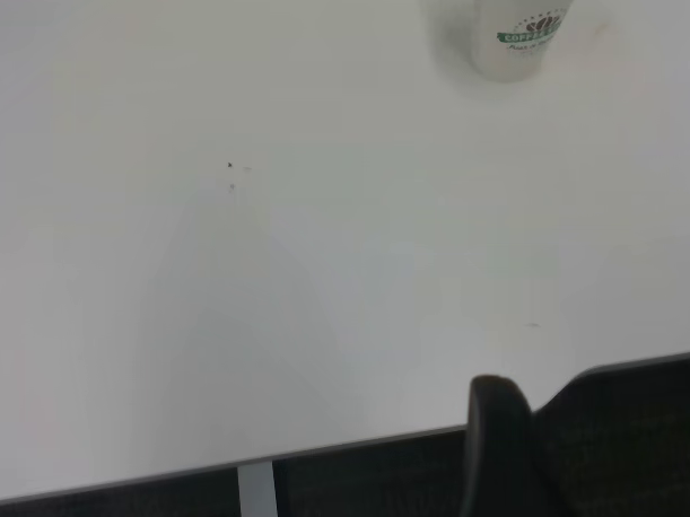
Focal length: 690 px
What's the z-distance of point <14, 394> from the camera? Round it.
=> The depth is 0.49 m.
Guess how far point <408, 455> is from the lens. Round it.
=> Somewhere near 1.38 m.
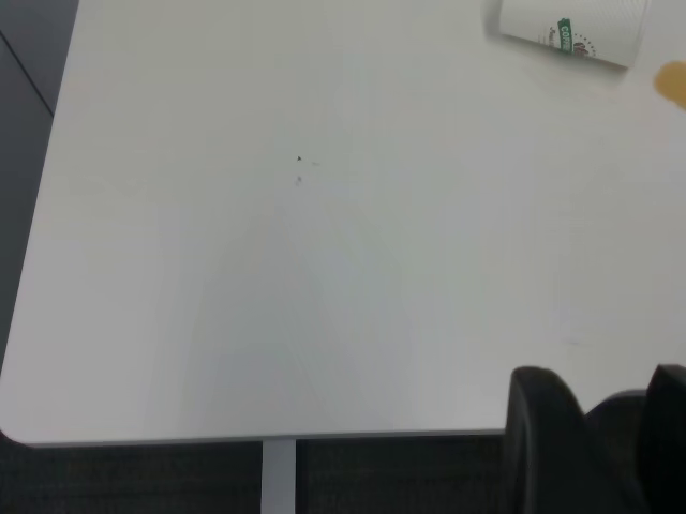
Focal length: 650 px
What's the z-distance of point <455, 237> from the camera? Round it.
=> The depth is 0.54 m.
Guess how far point <485, 103> is from the lens. Round it.
=> Somewhere near 0.59 m.
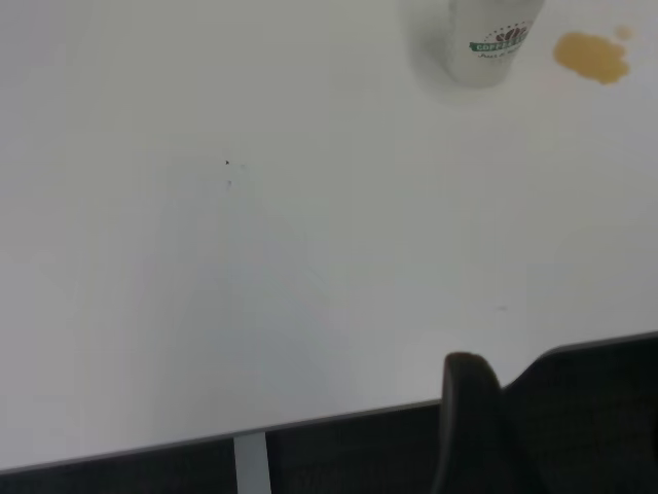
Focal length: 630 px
What's the z-distance of point <598, 97> from the camera? Round it.
=> The depth is 0.59 m.
Guess how far point <231, 261> is from the lens. Round it.
=> Somewhere near 0.52 m.
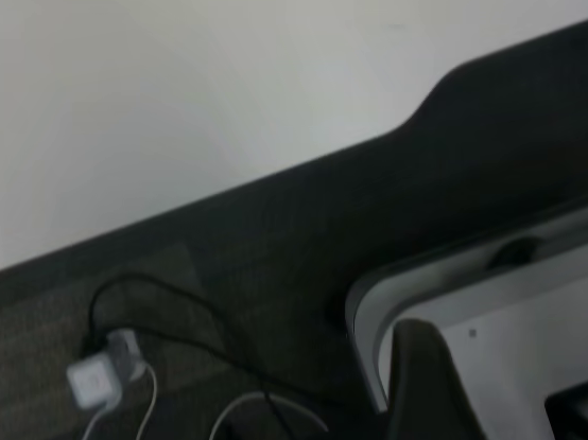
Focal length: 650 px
What's the z-distance of point <79, 21> from the camera? Round it.
=> The depth is 0.41 m.
Guess how far point <10, 34> is from the lens. Round it.
=> Somewhere near 0.41 m.
